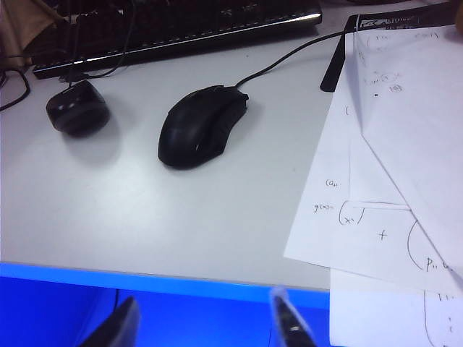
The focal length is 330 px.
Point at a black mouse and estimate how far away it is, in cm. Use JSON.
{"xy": [200, 122], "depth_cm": 29.7}
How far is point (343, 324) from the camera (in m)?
0.184
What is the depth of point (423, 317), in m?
0.180
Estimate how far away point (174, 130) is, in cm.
29.6
